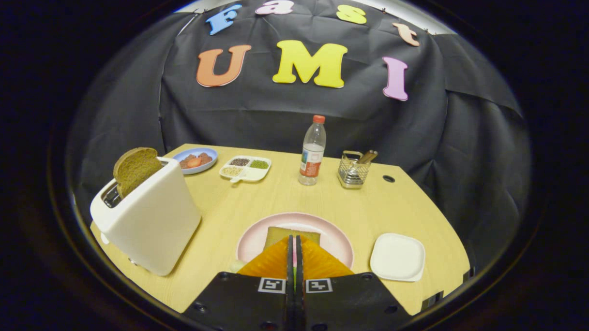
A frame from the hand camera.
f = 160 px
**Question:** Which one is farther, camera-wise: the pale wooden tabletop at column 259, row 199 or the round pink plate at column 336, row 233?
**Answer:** the pale wooden tabletop

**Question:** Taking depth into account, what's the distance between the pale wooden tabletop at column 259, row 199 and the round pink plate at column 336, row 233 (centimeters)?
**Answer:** 21cm

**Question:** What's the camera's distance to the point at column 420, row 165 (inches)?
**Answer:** 29in

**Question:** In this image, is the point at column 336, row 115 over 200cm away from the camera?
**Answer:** no

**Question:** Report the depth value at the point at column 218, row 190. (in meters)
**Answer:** 0.39m

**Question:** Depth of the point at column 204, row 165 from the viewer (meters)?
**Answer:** 0.45m

